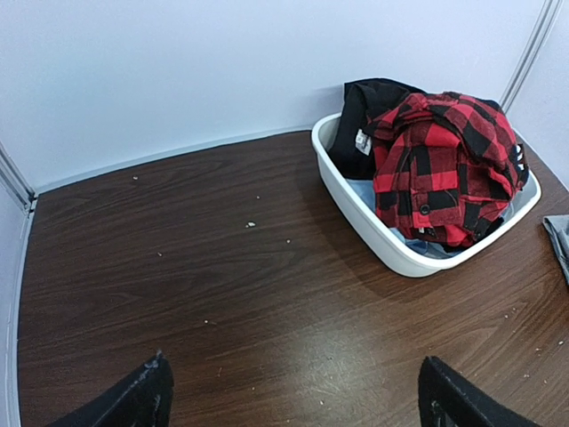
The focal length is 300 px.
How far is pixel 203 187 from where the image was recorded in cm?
43.0

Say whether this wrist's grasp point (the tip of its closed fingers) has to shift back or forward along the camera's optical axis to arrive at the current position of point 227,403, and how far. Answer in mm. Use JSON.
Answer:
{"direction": "forward", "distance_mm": 168}

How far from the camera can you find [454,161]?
0.989ft

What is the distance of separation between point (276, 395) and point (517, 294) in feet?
1.214

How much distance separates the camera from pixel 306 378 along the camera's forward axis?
0.284 meters

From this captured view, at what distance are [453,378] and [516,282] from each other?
0.418 m

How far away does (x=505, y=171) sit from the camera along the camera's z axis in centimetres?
28.6

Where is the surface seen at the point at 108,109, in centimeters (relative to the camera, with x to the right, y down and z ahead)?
(-28.6, -17.6, 38.5)

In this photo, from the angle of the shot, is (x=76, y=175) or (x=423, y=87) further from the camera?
(x=423, y=87)

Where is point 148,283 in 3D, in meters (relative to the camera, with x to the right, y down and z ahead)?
(-0.176, 0.074, 0.333)

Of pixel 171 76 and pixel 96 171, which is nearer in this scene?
pixel 171 76

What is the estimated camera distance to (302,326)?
319 mm

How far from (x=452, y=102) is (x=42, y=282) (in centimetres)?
58.8

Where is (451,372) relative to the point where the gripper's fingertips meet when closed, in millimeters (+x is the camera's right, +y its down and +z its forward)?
(48, -7, -17)

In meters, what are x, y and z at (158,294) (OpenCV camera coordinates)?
(-0.159, 0.086, 0.326)

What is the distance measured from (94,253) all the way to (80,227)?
0.061m

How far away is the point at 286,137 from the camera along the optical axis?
511mm

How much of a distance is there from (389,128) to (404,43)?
247 millimetres

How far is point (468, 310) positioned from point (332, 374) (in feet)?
0.659

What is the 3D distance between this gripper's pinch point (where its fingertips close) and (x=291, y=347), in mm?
225

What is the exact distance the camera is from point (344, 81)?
1.631 ft

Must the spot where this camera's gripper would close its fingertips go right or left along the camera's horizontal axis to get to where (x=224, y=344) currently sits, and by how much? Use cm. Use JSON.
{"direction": "left", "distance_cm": 7.4}

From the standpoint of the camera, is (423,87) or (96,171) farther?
(423,87)

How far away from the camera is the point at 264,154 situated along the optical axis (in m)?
0.480

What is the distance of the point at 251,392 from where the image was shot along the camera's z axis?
0.271 metres

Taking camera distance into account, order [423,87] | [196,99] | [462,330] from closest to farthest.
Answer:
[462,330]
[196,99]
[423,87]

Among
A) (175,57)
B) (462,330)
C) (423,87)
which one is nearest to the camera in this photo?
(462,330)
